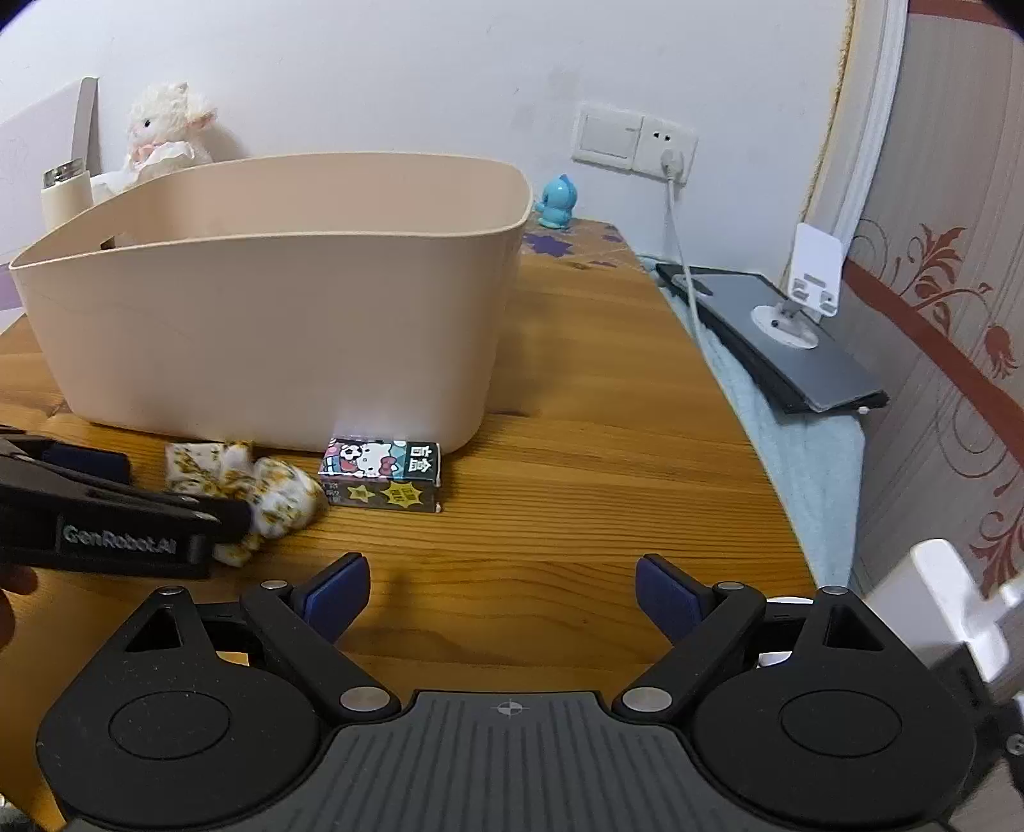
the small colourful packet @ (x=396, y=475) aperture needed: 30mm
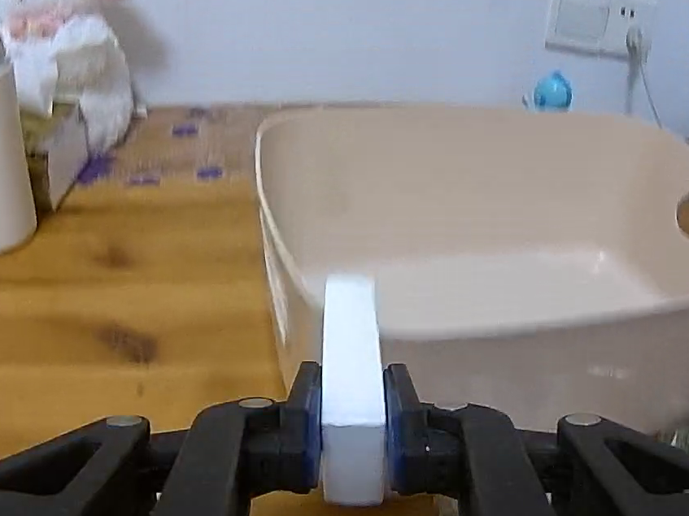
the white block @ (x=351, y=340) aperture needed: 13mm
